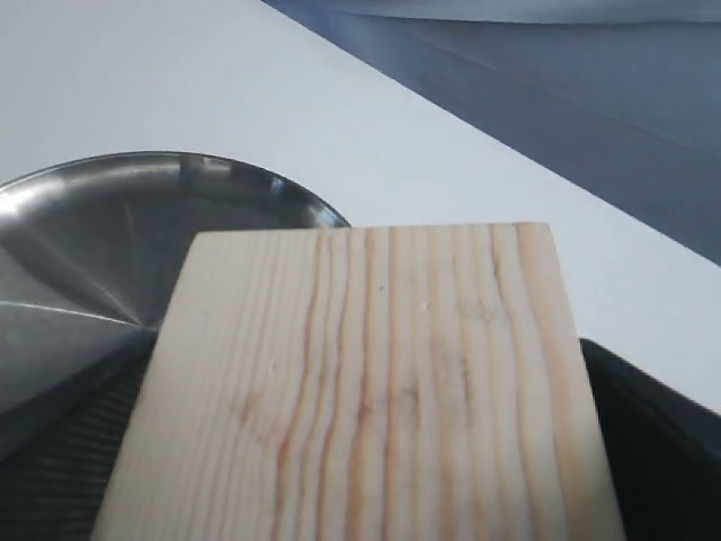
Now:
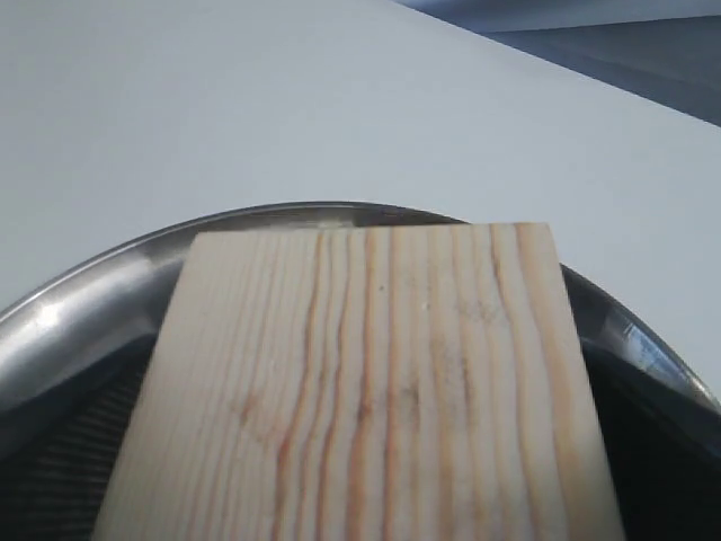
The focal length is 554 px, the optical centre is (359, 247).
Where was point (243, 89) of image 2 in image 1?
[124, 58]
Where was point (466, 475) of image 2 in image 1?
on the gripper
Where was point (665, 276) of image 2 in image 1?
[392, 204]
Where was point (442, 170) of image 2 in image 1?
[269, 131]
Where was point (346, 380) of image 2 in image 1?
moved
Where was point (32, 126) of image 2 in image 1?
out of view
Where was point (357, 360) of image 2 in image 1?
moved
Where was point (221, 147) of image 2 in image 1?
[104, 104]
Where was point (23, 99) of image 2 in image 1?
out of view
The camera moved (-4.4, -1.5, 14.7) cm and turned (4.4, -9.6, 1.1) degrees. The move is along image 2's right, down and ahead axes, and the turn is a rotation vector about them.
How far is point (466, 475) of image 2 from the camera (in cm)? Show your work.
Same point in image 1: it moves with the camera, so can't triangulate
Estimated depth ≈ 6.5 cm
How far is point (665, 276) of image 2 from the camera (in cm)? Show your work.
Same point in image 1: (392, 204)
Lens distortion: small
With the camera's turn undone = (392, 204) rotated by (-4.4, 9.6, -1.1) degrees = (486, 245)
Shift in x = 486 - 665 = -179 px
Pixels from centre = 486 - 359 = 127 px
Depth = (focal length * move right - pixels from centre * move ahead) / shift = (554 * (-4.4) - 127 * 14.7) / (-179) = (-2437.6 - 1866.9) / (-179) = -4304.5 / (-179) = 24.0 cm
